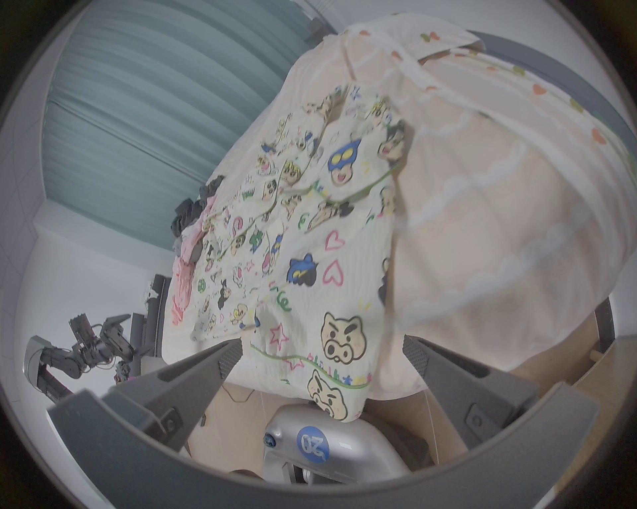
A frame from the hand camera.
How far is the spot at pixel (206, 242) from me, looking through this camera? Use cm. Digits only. 48.6
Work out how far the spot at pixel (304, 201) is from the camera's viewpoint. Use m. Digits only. 0.219
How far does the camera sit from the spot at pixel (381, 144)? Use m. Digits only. 0.153
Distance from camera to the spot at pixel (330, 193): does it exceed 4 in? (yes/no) yes
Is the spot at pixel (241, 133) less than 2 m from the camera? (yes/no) yes
